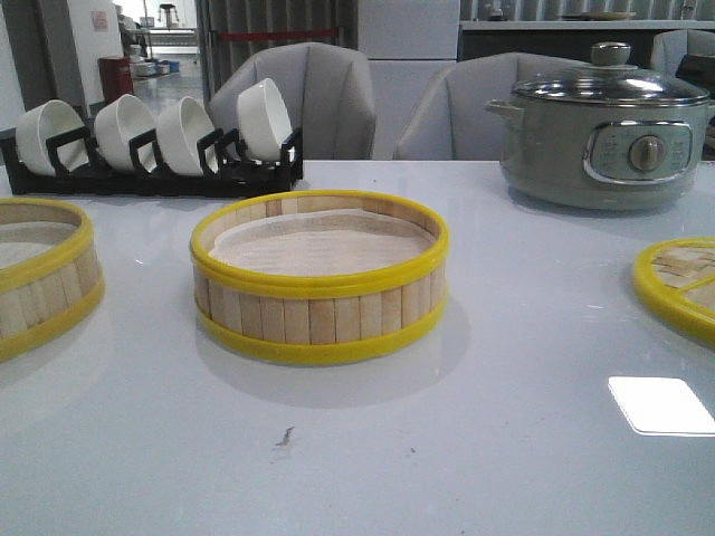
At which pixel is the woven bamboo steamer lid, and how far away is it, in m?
(668, 300), 0.449 m
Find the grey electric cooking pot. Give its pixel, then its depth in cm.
(606, 158), 63.6 cm
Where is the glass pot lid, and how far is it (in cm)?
(610, 77), 69.8 cm
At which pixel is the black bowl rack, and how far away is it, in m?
(73, 168), 0.848 m
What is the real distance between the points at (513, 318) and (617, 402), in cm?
12.0
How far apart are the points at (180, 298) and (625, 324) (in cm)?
38.7
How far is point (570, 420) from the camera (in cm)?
34.9
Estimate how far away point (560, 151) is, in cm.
66.6
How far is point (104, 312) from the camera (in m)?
0.483
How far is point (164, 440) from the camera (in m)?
0.336
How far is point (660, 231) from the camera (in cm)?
65.6
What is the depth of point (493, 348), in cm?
42.6
